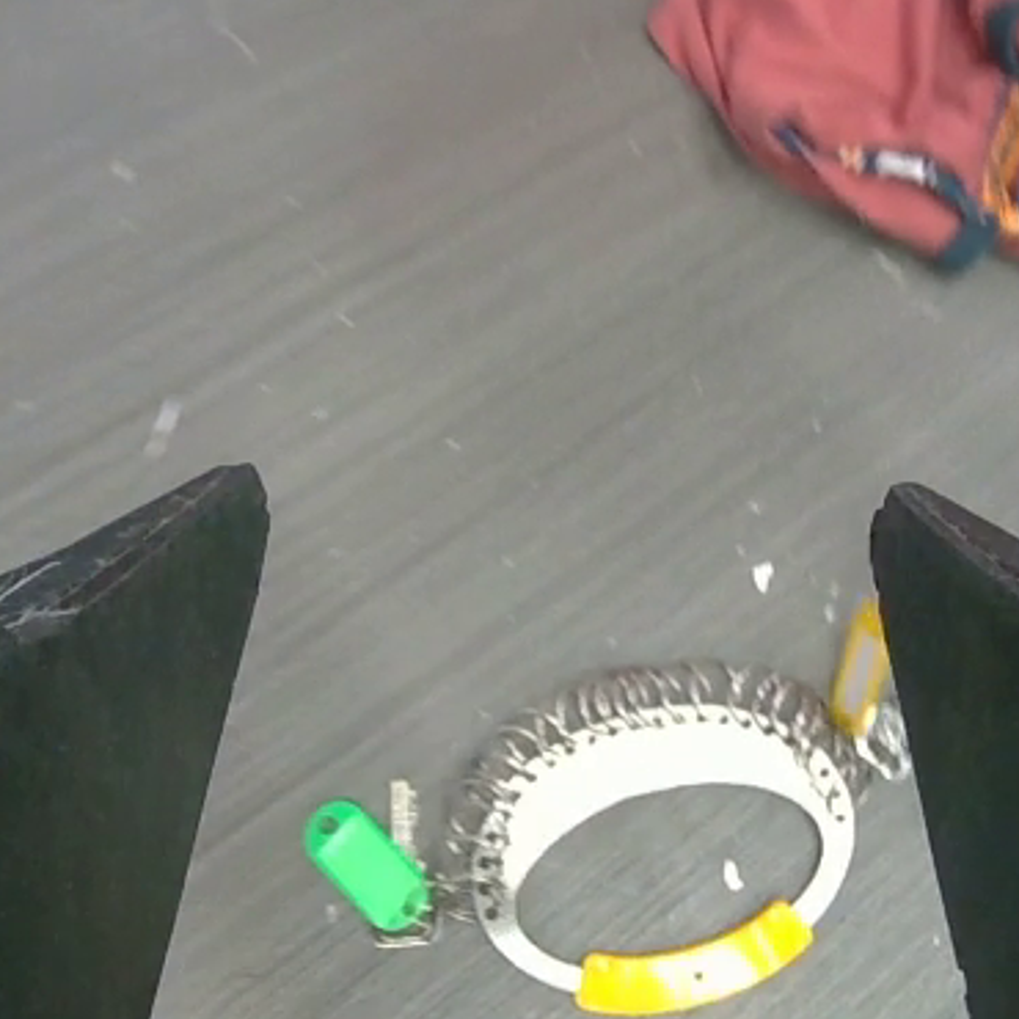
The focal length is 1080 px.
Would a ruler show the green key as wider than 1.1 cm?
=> Yes.
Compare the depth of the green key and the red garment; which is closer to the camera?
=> The green key.
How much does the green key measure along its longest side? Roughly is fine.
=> 5 cm.
